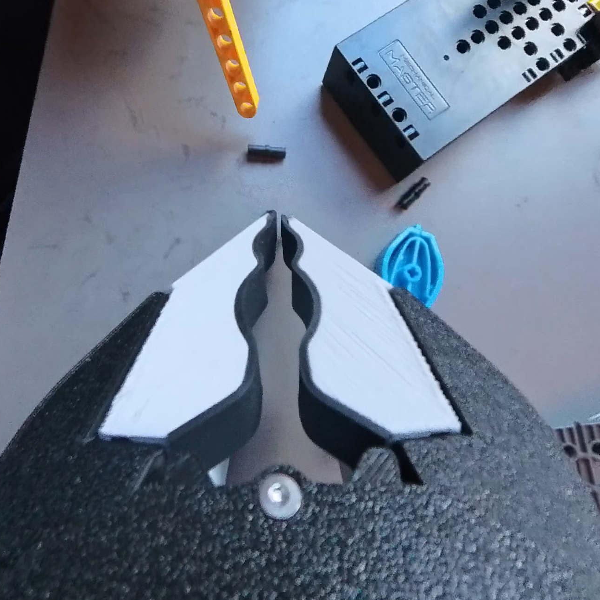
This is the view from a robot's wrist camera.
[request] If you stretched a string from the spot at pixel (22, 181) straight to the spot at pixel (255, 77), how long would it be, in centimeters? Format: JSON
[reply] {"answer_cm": 10.6}
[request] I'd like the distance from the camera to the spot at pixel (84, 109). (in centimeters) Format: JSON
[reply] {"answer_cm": 14.2}
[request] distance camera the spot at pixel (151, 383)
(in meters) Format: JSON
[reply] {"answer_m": 0.073}
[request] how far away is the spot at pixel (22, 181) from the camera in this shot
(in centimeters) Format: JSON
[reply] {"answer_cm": 13.8}
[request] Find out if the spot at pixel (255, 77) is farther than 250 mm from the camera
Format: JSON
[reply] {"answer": false}
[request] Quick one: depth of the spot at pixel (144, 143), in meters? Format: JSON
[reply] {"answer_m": 0.146}
